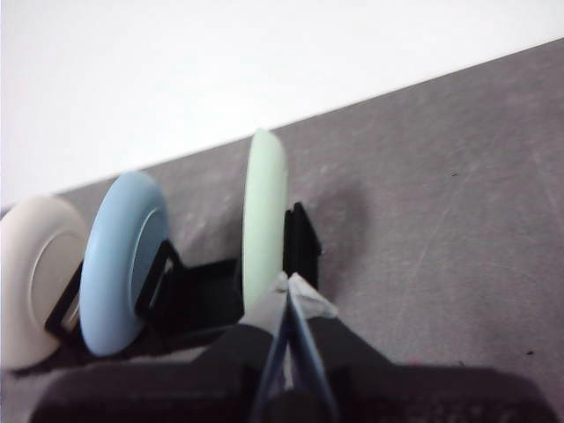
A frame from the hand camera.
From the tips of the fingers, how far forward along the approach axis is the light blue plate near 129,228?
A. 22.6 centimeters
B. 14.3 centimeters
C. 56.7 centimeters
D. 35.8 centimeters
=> A
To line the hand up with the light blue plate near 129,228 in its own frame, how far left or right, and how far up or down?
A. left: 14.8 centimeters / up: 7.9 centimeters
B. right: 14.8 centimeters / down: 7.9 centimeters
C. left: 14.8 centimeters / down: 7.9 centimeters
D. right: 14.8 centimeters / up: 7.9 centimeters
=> C
